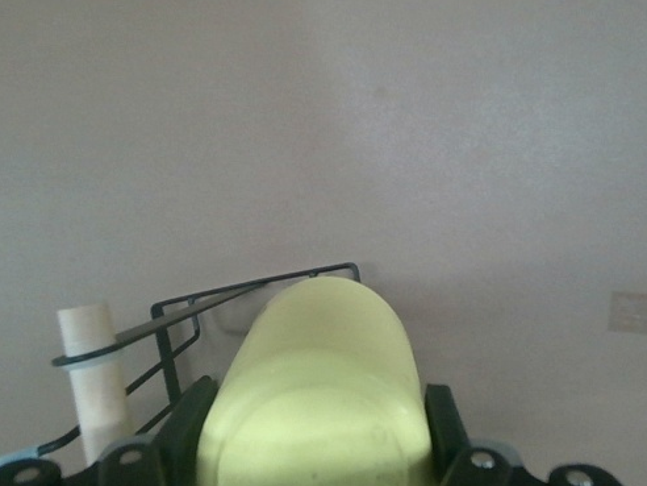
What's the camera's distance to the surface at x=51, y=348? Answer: approx. 35.2 centimetres
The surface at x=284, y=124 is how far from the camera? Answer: approx. 31.9 centimetres
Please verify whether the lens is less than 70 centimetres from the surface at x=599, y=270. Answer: yes
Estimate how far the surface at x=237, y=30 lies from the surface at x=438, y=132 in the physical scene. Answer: approx. 14.3 centimetres
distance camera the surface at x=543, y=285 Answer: approx. 29.6 centimetres
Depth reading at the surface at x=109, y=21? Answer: approx. 33.5 centimetres
